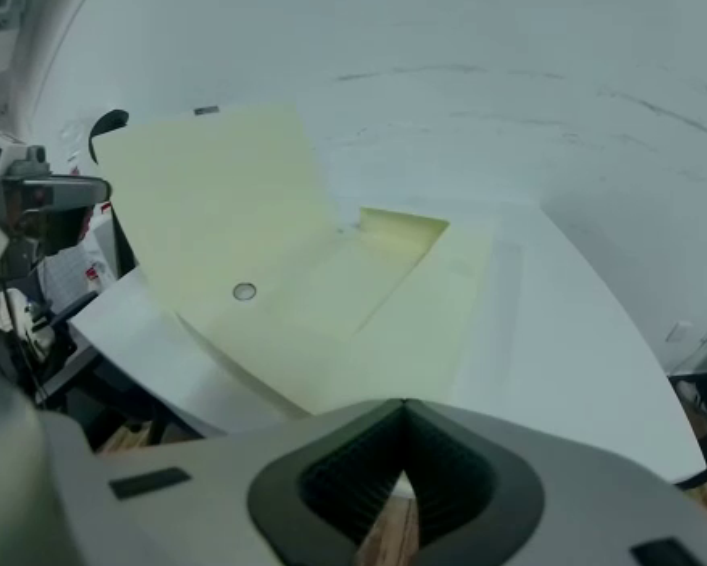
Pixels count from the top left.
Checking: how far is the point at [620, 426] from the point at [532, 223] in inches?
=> 17 inches
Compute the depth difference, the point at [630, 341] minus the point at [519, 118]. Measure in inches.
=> -10 inches
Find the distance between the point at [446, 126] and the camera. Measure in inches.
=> 19 inches
